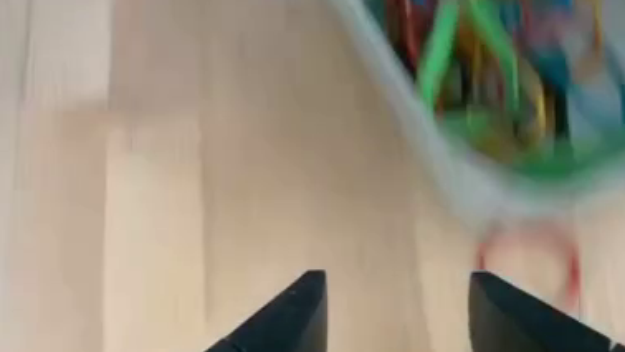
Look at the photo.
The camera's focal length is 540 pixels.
- What's the z-distance of the point at (144, 169) from the camera? Answer in a sentence.
- From the viewpoint of this photo, the point at (144, 169) is 253 millimetres away.
- checking depth order, the point at (235, 10) or the point at (419, 258) nearer the camera? Answer in a sentence.
- In the depth comparison of the point at (235, 10) and the point at (419, 258), the closer one is the point at (419, 258).
- Can you tell me whether the point at (468, 55) or the point at (346, 53) is closer to the camera? Answer in a sentence.
- Between the point at (468, 55) and the point at (346, 53), the one that comes first in depth is the point at (468, 55).
- Are the camera and the point at (169, 204) less than 100 millimetres apart? Write 1 for yes and 0 for no.
- 0
- Say the depth of the point at (303, 113). Answer in a sentence.
- By my estimate, the point at (303, 113) is 253 millimetres from the camera.
- What's the distance between the point at (144, 169) and the point at (346, 53)? Answer in a sentence.
- Between the point at (144, 169) and the point at (346, 53), the distance is 110 millimetres.
